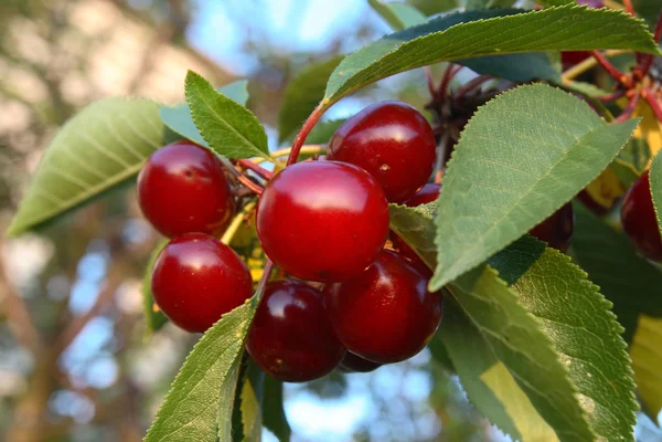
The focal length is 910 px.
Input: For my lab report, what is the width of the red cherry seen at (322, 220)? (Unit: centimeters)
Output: 1.9 centimeters
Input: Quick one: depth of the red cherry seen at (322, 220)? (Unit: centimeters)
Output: 13.6 centimeters
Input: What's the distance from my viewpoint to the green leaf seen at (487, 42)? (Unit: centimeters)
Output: 14.9 centimeters
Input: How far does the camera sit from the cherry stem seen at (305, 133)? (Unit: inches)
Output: 5.9 inches
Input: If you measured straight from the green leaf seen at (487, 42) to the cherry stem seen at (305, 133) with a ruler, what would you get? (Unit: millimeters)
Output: 33 millimeters
